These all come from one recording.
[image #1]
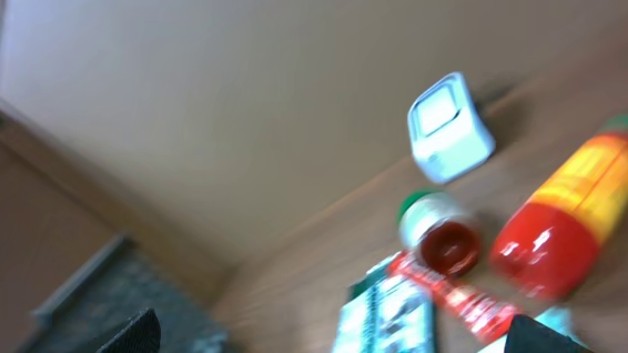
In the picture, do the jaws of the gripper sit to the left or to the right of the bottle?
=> Left.
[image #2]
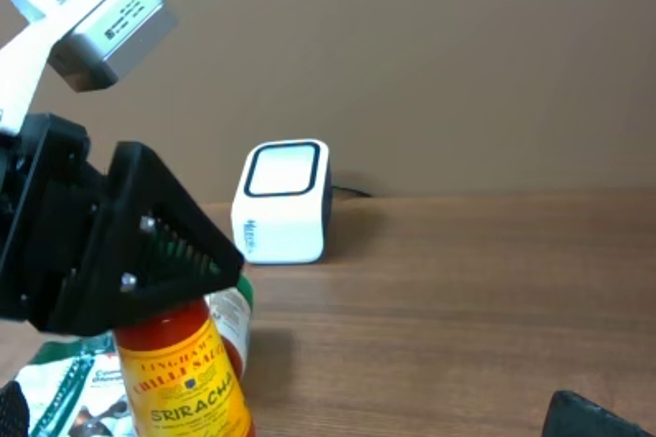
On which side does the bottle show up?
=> Left.
